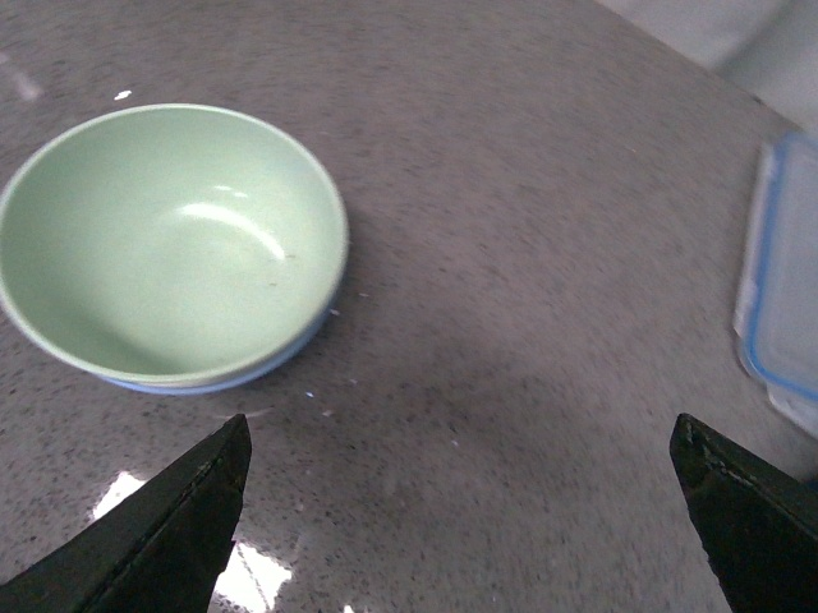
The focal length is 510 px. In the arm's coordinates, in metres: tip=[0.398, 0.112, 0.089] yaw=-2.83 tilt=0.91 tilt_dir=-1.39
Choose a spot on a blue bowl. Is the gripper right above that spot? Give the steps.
Blue bowl: pixel (249, 374)
Where the gripper would land: (362, 476)
Offset right in the image ≈ -0.054 m
Offset up in the image ≈ 0.035 m
Image right, in the arm's axes = (cos(yaw), sin(yaw)) = (cos(-2.83), sin(-2.83)) = (-0.952, -0.307)
Image up, in the arm's axes = (-sin(yaw), cos(yaw)) = (0.307, -0.952)
Move = offset right × image right + offset up × image up = -0.054 × (-0.952, -0.307) + 0.035 × (0.307, -0.952) = (0.062, -0.017) m
New position = tip + move = (0.398, 0.112) + (0.062, -0.017) = (0.460, 0.095) m
Length of the move = √(0.062² + (-0.017)²) = 0.064 m
Lined up (within 0.02 m)? 0.064 ≥ 0.02, so no
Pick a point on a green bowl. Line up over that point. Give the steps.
Green bowl: pixel (168, 243)
Where the gripper would land: (362, 476)
Offset right in the image ≈ -0.109 m
Offset up in the image ≈ 0.112 m
Image right, in the arm's axes = (cos(yaw), sin(yaw)) = (cos(-2.83), sin(-2.83)) = (-0.952, -0.307)
Image up, in the arm's axes = (-sin(yaw), cos(yaw)) = (0.307, -0.952)
Move = offset right × image right + offset up × image up = -0.109 × (-0.952, -0.307) + 0.112 × (0.307, -0.952) = (0.138, -0.073) m
New position = tip + move = (0.398, 0.112) + (0.138, -0.073) = (0.536, 0.039) m
Length of the move = √(0.138² + (-0.073)²) = 0.156 m
Lined up before moving (within 0.02 m)? 0.156 ≥ 0.02, so no
